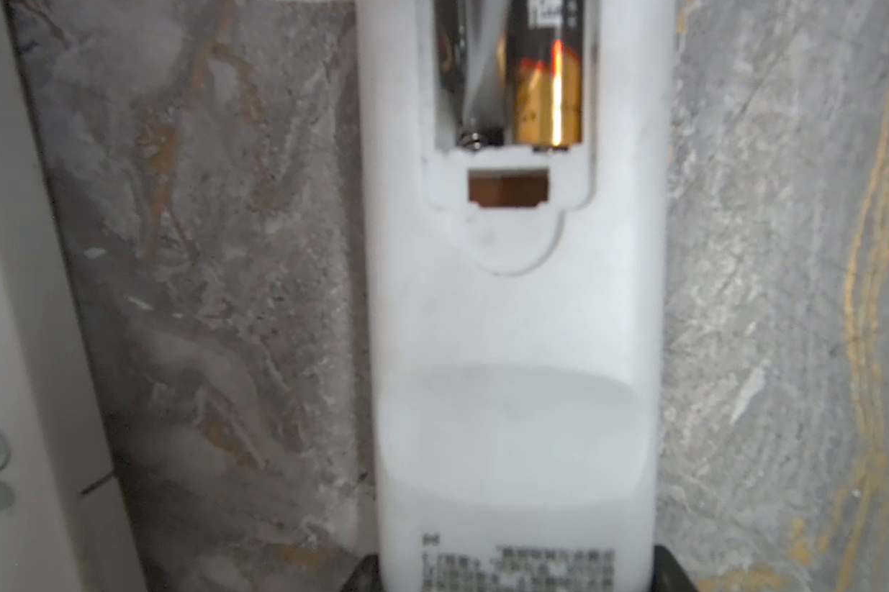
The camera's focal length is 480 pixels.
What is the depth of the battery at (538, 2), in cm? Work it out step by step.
Physical size ≈ 1.0 cm
Edges: (513, 2), (584, 3)
Apparent size = √((584 − 513)² + (3 − 2)²) = 71 px
Depth = focal length × physical size / apparent size = 480 × 1.0 / 71 = 6.8 cm
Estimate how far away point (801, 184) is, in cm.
9.2
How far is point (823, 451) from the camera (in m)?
0.10
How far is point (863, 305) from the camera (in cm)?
9.5
